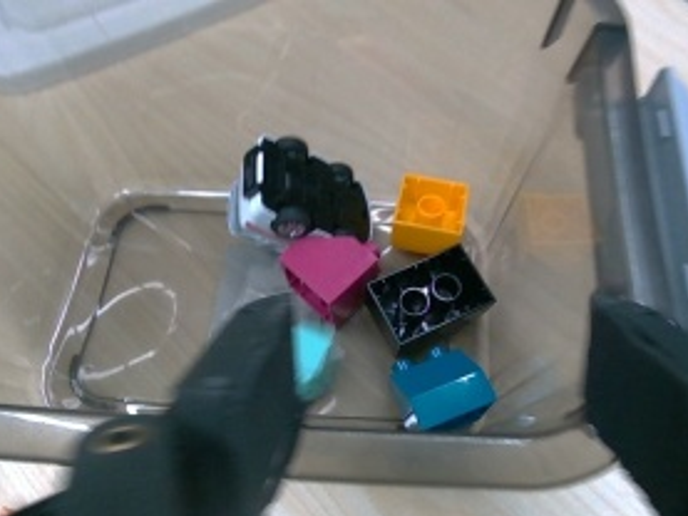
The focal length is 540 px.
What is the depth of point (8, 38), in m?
0.201
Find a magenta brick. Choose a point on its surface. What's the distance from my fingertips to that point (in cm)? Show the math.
Where the fingertips would meet: pixel (436, 329), depth: about 11.2 cm
Magenta brick: pixel (331, 266), depth: about 22.7 cm
Forward = object depth - fingertip depth = 22.7 - 11.2 = 11.5 cm
Right of the fingertips: about -3.5 cm
Down from the fingertips: about -1.9 cm
Straight-line distance = sqrt(forward^2 + right^2 + down^2) = sqrt(11.5^2 + (-3.5)^2 + (-1.9)^2) = 12.2 cm
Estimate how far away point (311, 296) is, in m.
0.232
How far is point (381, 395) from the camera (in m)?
0.241
